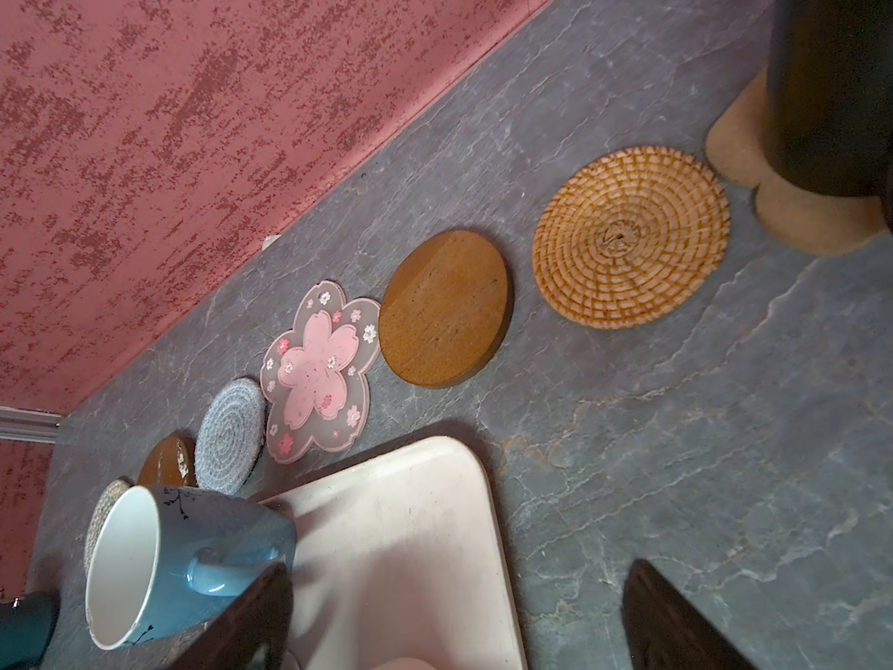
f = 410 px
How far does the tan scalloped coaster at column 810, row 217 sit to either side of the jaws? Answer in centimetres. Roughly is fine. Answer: right 17
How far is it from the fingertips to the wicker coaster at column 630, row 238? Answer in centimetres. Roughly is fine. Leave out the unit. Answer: 21
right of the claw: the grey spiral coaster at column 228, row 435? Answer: no
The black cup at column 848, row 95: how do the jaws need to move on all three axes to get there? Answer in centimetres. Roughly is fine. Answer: right 14, up 10 and forward 11
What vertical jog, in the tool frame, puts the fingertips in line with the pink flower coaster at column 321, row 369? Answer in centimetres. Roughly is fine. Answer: down 8
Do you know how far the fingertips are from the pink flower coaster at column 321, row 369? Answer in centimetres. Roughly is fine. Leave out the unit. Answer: 28
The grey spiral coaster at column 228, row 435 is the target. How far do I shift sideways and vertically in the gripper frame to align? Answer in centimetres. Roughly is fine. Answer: left 22 and down 15
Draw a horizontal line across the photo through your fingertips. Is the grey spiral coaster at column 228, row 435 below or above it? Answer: above
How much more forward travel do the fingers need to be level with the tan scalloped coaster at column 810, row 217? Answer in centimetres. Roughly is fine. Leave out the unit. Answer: 14
